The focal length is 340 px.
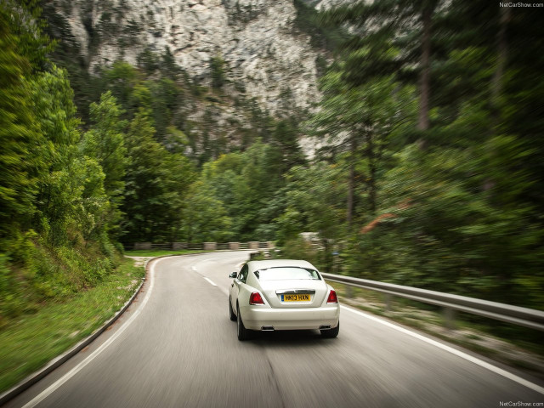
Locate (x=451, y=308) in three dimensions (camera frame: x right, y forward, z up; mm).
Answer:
(3281, 6152, -1900)

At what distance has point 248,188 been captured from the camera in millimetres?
59125

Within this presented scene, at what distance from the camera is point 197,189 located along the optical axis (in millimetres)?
52188

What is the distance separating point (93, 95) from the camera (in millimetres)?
74438

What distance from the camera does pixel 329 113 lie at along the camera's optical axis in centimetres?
1894

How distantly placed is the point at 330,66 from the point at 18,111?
46.9ft

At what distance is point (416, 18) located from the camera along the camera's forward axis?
12438 mm

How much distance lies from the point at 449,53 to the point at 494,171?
7.03 meters

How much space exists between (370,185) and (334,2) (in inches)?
415

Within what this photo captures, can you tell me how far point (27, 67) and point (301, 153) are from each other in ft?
147

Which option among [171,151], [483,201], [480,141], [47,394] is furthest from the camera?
[171,151]

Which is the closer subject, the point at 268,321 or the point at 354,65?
the point at 268,321

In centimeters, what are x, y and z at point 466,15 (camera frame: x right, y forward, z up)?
(582, 1009, 564)

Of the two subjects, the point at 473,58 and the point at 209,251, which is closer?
the point at 473,58

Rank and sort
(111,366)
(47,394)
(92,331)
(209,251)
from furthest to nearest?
(209,251)
(92,331)
(111,366)
(47,394)

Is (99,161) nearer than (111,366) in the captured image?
No

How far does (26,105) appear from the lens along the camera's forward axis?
891cm

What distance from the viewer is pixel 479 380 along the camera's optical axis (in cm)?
393

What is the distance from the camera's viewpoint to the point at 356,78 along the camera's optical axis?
13.7 meters

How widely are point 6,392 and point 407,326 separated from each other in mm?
6499

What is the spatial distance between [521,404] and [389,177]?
9878mm

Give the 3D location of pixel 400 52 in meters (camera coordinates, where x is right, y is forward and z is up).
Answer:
(5.04, 13.20, 5.94)

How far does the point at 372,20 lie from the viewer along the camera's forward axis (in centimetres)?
1281
